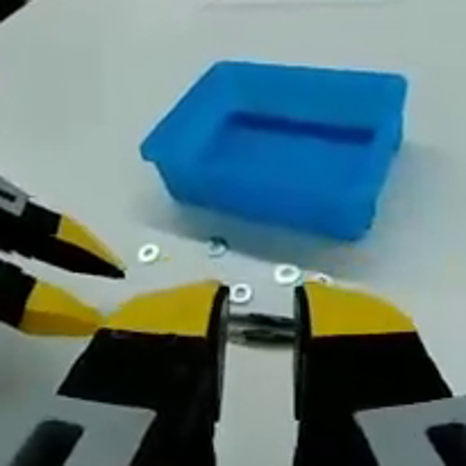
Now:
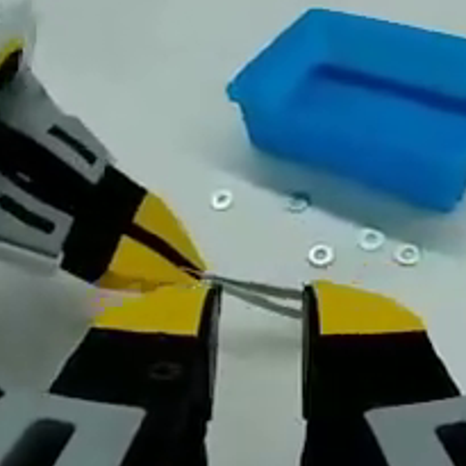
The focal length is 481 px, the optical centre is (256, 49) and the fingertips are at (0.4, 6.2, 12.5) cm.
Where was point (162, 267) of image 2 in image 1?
[77, 305]
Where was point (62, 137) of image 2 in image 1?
out of view
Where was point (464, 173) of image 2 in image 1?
[370, 202]
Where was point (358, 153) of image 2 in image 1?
[263, 196]
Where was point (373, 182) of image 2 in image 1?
[284, 221]
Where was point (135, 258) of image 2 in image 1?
[51, 298]
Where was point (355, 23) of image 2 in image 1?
[258, 71]
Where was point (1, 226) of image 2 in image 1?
out of view
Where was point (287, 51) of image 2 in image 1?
[197, 105]
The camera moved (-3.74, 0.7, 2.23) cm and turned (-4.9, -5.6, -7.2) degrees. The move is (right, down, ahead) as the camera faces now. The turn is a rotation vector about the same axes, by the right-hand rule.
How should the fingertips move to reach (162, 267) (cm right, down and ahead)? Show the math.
Same point in image 1: (77, 305)
Lens distortion: too large to triangulate
Estimated depth ~ 20.2 cm
Right of the camera ~ -4.3 cm
Down from the camera ~ 10.0 cm
Offset = (right, down, depth) - fingertips = (-4.3, 10.0, 20.2) - (0.4, 6.2, 12.5) = (-4.7, 3.8, 7.7) cm
Would closing now pinch that exact spot? no
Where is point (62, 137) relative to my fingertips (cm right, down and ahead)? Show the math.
Same point in image 1: out of view, so can't triangulate
Estimated depth ~ 21.0 cm
Right of the camera ~ -9.1 cm
Down from the camera ~ 4.1 cm
Offset = (right, down, depth) - fingertips = (-9.1, 4.1, 21.0) - (0.4, 6.2, 12.5) = (-9.5, -2.1, 8.5) cm
Would closing now pinch that exact spot? no
